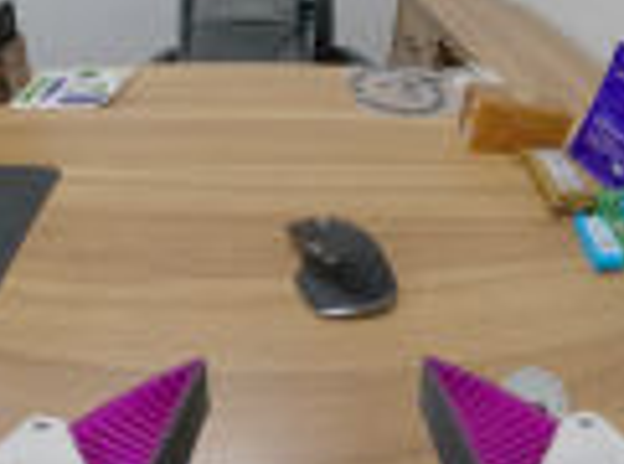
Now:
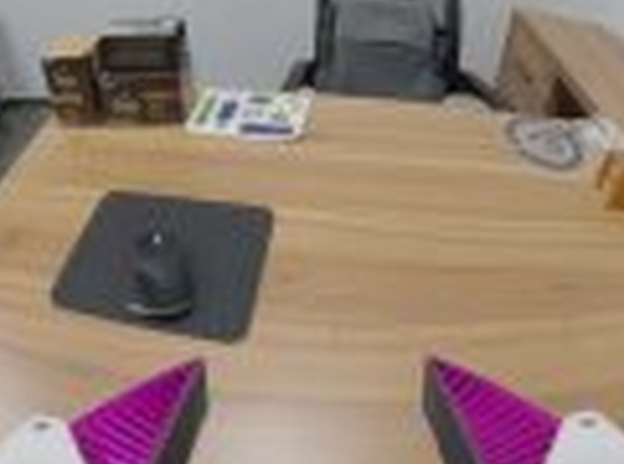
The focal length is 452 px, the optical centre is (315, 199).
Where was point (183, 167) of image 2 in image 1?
out of view
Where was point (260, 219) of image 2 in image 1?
[45, 178]
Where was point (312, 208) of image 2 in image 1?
[98, 165]
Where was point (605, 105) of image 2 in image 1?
[488, 57]
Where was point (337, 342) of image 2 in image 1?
[81, 298]
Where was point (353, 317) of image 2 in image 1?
[105, 270]
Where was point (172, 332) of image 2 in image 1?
out of view
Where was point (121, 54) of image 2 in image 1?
out of view
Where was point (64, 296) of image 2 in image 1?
out of view
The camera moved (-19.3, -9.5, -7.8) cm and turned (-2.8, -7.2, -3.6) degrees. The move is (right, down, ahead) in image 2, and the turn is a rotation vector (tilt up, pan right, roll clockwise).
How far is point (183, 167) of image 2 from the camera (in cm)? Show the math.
Same point in image 1: out of view, so can't triangulate
Estimated depth ~ 66.9 cm
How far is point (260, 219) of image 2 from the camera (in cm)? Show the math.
Same point in image 1: (45, 178)
Lens distortion: too large to triangulate
Estimated depth ~ 59.2 cm
